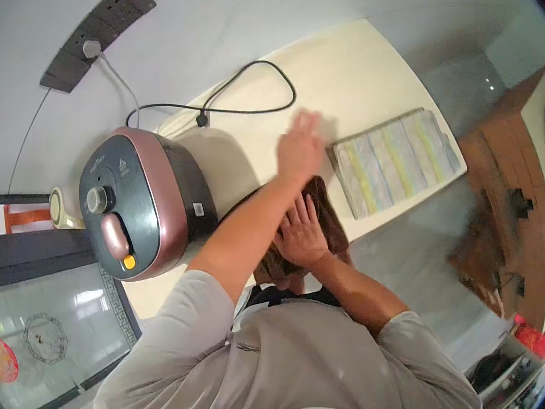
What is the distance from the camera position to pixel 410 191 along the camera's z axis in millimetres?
465

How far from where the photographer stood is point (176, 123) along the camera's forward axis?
606mm

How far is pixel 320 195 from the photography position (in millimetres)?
510

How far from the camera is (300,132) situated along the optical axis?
44.4cm

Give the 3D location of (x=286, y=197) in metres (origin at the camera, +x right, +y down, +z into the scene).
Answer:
(0.027, -0.014, 0.430)

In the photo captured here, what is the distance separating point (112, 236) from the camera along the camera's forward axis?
0.341 m

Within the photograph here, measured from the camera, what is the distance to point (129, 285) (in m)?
1.372

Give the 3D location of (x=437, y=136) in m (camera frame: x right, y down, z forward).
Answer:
(0.430, -0.173, 0.441)

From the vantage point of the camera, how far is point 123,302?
5.282 feet

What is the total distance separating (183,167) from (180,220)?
18.9 centimetres

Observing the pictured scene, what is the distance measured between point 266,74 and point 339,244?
0.478 meters

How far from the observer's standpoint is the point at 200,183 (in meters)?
0.528

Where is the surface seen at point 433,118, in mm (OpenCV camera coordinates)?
(424, -223, 439)

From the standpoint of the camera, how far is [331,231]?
0.510 metres
